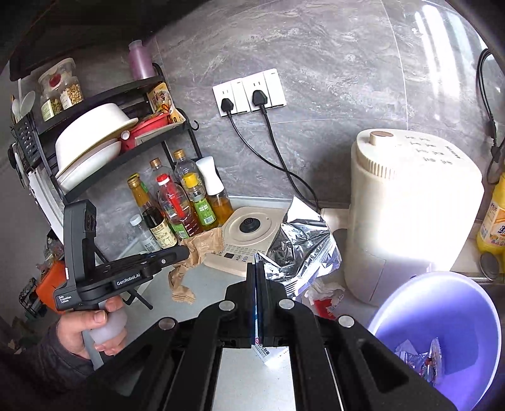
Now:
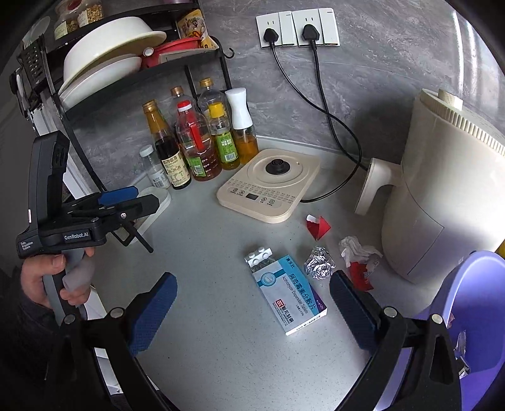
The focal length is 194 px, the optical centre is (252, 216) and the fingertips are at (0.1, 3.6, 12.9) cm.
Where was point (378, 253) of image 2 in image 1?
[341, 288]
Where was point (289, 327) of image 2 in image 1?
[266, 358]
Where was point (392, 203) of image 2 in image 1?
[347, 243]
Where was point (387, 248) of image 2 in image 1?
[349, 282]
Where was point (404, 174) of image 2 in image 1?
[351, 218]
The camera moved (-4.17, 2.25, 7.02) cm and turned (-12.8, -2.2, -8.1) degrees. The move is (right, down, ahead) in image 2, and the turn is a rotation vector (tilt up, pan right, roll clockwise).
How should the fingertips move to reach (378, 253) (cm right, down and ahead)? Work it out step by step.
Match in image 1: (341, 288)
Lens distortion: too large to triangulate
Depth by eye ≈ 26.0 cm
Right of the camera ≈ 20.3 cm
Down from the camera ≈ 5.9 cm
From the fingertips = (right, down, depth) - fingertips = (20.3, 5.9, 26.0) - (0.1, 3.6, 12.9) = (20.2, 2.3, 13.1) cm
Is that point where the fingertips would close? no
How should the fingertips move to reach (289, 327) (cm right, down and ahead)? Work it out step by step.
Match in image 1: (266, 358)
Lens distortion: too large to triangulate
Depth by eye ≈ 21.4 cm
Right of the camera ≈ 4.7 cm
Down from the camera ≈ 13.9 cm
From the fingertips = (right, down, depth) - fingertips = (4.7, 13.9, 21.4) - (0.1, 3.6, 12.9) = (4.6, 10.3, 8.5) cm
Is that point where the fingertips would close? no
